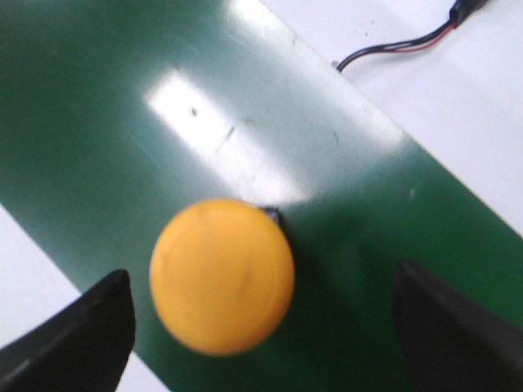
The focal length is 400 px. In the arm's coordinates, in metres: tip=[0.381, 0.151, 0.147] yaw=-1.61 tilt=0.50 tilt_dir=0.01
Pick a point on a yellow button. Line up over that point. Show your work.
Yellow button: pixel (222, 267)
Spot straight below the gripper: (269, 296)
Offset right in the picture ~ -0.011 m
Offset up in the picture ~ 0.010 m
Picture right, in the arm's axes = (cos(yaw), sin(yaw)) = (cos(-1.61), sin(-1.61)) = (-0.039, -0.999)
Picture up, in the arm's axes = (-sin(yaw), cos(yaw)) = (0.999, -0.039)
Move = offset right * picture right + offset up * picture up = -0.011 * (-0.039, -0.999) + 0.010 * (0.999, -0.039) = (0.010, 0.011) m
Goal = tip + move = (0.381, 0.151) + (0.010, 0.011) = (0.391, 0.162) m
Distance to move = sqrt(0.010**2 + 0.011**2) = 0.015 m
Lined up already (within 0.02 m)? 0.015 < 0.02, so yes
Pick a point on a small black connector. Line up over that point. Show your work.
Small black connector: pixel (456, 12)
Spot straight below the gripper: (269, 296)
Offset right in the picture ~ 0.115 m
Offset up in the picture ~ 0.152 m
Picture right, in the arm's axes = (cos(yaw), sin(yaw)) = (cos(-1.61), sin(-1.61)) = (-0.039, -0.999)
Picture up, in the arm's axes = (-sin(yaw), cos(yaw)) = (0.999, -0.039)
Move = offset right * picture right + offset up * picture up = 0.115 * (-0.039, -0.999) + 0.152 * (0.999, -0.039) = (0.147, -0.121) m
Goal = tip + move = (0.381, 0.151) + (0.147, -0.121) = (0.528, 0.030) m
Distance to move = sqrt(0.147**2 + (-0.121)**2) = 0.190 m
Lined up already (within 0.02 m)? 0.190 >= 0.02, so no
